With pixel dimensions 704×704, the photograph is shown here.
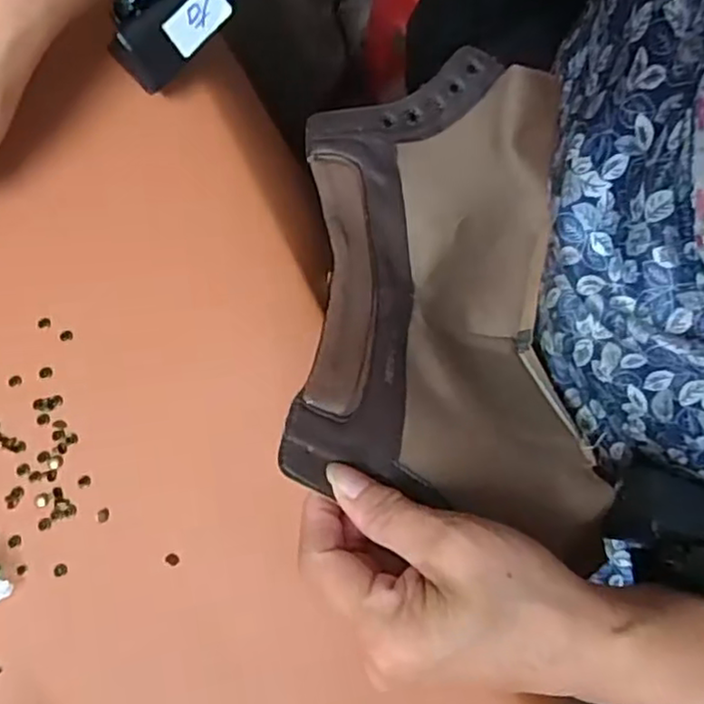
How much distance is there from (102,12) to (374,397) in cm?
22.1

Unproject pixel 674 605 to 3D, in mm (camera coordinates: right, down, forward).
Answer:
(118, 93, 246)

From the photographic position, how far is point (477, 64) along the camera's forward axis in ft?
1.27

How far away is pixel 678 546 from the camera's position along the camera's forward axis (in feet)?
0.93

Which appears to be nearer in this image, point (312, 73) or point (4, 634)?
point (4, 634)

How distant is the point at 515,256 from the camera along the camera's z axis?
0.39m

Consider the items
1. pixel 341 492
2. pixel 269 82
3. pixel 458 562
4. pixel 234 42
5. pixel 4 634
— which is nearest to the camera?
pixel 458 562

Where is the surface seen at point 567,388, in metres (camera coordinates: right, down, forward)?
(0.115, 0.019, 0.358)

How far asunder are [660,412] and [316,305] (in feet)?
0.55

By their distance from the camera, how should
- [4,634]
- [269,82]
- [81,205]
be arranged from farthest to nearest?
1. [269,82]
2. [81,205]
3. [4,634]

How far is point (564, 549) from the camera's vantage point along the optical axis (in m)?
0.29

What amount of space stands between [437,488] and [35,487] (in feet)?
0.59

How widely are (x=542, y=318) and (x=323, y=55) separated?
0.63 meters

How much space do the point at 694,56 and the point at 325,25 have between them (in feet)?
2.18

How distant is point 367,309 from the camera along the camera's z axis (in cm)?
31.9

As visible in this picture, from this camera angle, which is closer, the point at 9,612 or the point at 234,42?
the point at 9,612

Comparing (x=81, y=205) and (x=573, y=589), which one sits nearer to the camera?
(x=573, y=589)

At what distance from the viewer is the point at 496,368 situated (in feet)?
1.16

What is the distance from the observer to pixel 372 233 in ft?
1.17

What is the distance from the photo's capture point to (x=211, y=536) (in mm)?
303

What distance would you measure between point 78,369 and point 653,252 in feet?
0.85

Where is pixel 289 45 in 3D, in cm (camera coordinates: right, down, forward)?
(-7.7, -37.7, 81.8)

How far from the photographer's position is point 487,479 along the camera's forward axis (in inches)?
11.32
